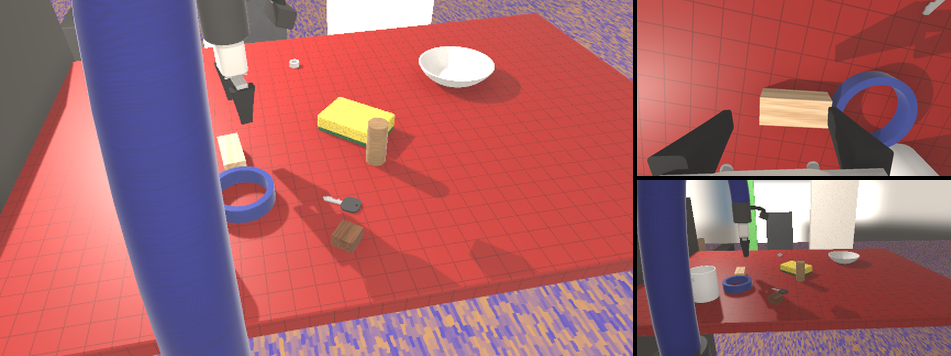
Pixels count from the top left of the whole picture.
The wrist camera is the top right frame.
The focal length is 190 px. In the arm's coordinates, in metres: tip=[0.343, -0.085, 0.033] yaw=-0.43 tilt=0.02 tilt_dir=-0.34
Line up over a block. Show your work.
Block: pixel (794, 108)
Going straight down, the gripper lands at: (782, 83)
Offset right in the image ≈ 0.011 m
Offset up in the image ≈ -0.020 m
Image right, in the arm's axes = (cos(yaw), sin(yaw)) = (cos(-0.43), sin(-0.43)) = (0.909, -0.417)
Image up, in the arm's axes = (-sin(yaw), cos(yaw)) = (0.417, 0.909)
Move = offset right × image right + offset up × image up = 0.011 × (0.909, -0.417) + (-0.020) × (0.417, 0.909) = (0.002, -0.023) m
Goal = tip + move = (0.343, -0.085) + (0.002, -0.023) = (0.345, -0.108) m
Distance to move = √(0.002² + (-0.023)²) = 0.023 m
Lined up to begin with (within 0.02 m)? 0.023 ≥ 0.02, so no
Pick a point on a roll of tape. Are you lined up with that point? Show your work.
Roll of tape: pixel (903, 107)
Going straight down, the gripper lands at: (782, 83)
Offset right in the image ≈ 0.140 m
Offset up in the image ≈ -0.032 m
Image right, in the arm's axes = (cos(yaw), sin(yaw)) = (cos(-0.43), sin(-0.43)) = (0.909, -0.417)
Image up, in the arm's axes = (-sin(yaw), cos(yaw)) = (0.417, 0.909)
Move = offset right × image right + offset up × image up = 0.140 × (0.909, -0.417) + (-0.032) × (0.417, 0.909) = (0.114, -0.087) m
Goal = tip + move = (0.343, -0.085) + (0.114, -0.087) = (0.457, -0.172) m
Distance to move = √(0.114² + (-0.087)²) = 0.143 m
Lined up (within 0.02 m)? 0.143 ≥ 0.02, so no
